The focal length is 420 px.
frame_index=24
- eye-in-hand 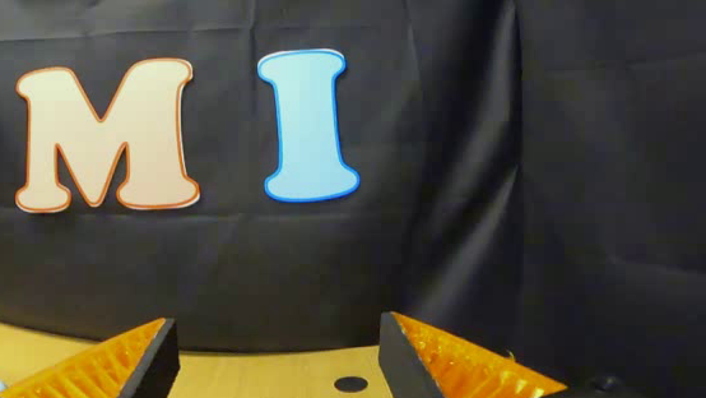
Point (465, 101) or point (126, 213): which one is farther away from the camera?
point (465, 101)
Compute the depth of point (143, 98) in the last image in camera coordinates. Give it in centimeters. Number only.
64.7
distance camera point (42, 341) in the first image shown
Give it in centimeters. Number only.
62.3
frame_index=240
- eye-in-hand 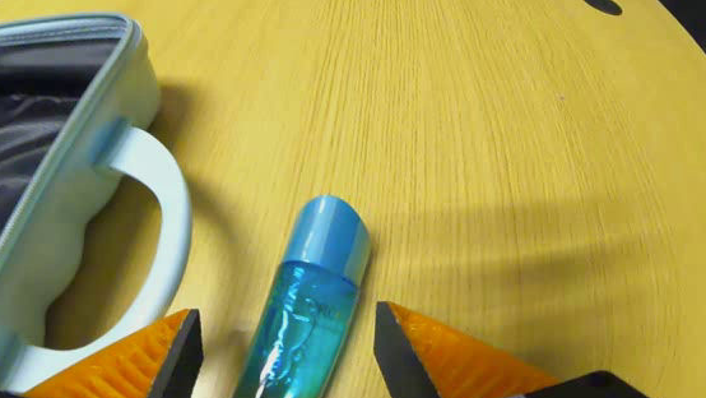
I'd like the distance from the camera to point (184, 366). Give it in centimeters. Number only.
11.2
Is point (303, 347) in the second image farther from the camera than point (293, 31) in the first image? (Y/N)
N
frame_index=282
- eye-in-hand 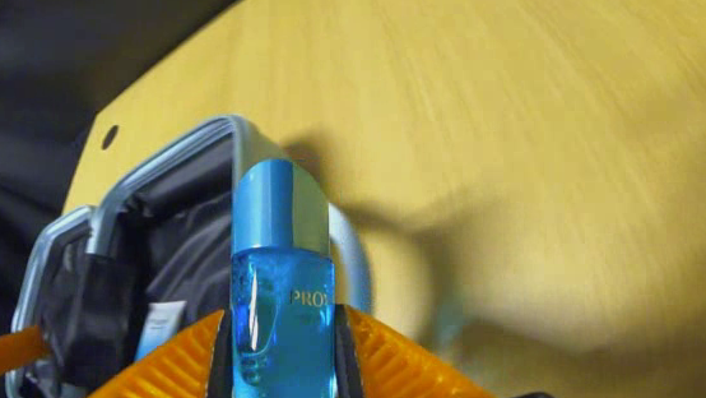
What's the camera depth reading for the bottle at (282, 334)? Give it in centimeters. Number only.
12.3
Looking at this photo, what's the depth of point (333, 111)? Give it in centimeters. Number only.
34.4
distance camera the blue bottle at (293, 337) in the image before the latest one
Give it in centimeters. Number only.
15.2
